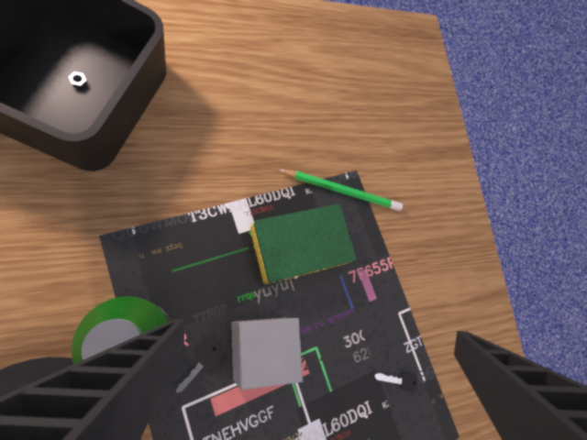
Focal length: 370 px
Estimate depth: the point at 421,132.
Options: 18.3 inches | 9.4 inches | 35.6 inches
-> 18.3 inches
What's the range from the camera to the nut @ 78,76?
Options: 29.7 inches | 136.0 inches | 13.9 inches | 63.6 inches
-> 13.9 inches
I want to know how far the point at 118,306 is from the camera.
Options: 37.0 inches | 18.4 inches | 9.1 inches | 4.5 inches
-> 9.1 inches
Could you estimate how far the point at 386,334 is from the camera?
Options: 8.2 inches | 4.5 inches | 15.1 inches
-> 15.1 inches
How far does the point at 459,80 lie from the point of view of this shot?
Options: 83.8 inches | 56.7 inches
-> 56.7 inches
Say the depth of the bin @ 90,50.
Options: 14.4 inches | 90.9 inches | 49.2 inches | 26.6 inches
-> 14.4 inches
